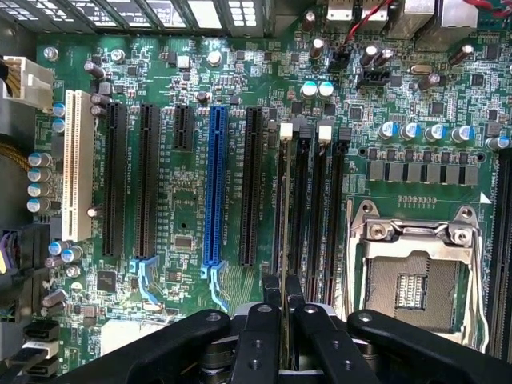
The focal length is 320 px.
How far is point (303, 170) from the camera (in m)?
0.178
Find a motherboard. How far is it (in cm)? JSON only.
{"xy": [216, 164], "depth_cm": 17.8}
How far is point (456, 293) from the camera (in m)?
0.178
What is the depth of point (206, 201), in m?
0.179
